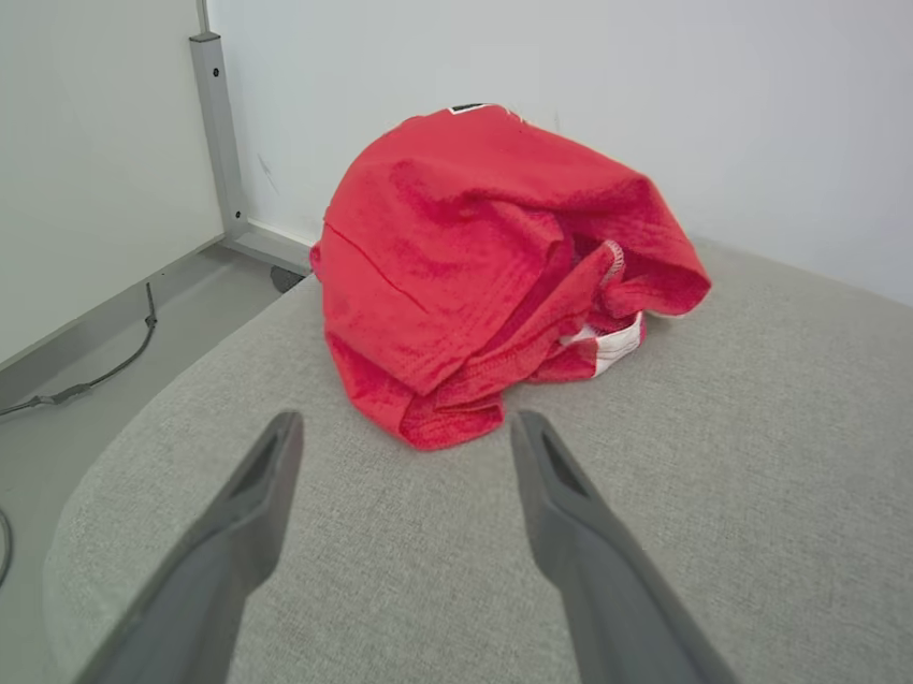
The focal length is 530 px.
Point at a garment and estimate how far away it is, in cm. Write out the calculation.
Position in the image: (500, 253)
Endpoints: (326, 341), (639, 174)
Apparent size = √((639 − 326)² + (341 − 174)²) = 355 px
True size ≈ 18.1 cm
Depth = focal length × true size / apparent size = 530 × 18.1 / 355 = 27.0 cm
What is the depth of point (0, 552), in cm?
72.9
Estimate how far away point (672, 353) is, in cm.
30.2
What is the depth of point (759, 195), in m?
0.548
